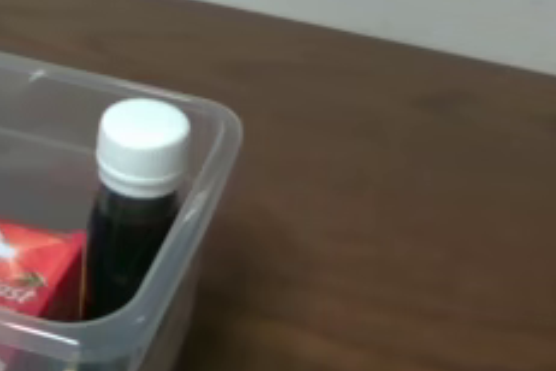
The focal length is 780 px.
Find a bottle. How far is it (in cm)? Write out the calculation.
Pixel: (143, 131)
Opposite edges: (95, 206), (174, 215)
Apparent size = √((174 − 95)² + (215 − 206)²) = 80 px
True size ≈ 2.7 cm
Distance from the camera = focal length × true size / apparent size = 780 × 2.7 / 80 = 26.3 cm
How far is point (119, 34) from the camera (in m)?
0.580
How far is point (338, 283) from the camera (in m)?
0.372
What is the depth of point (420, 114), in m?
0.527
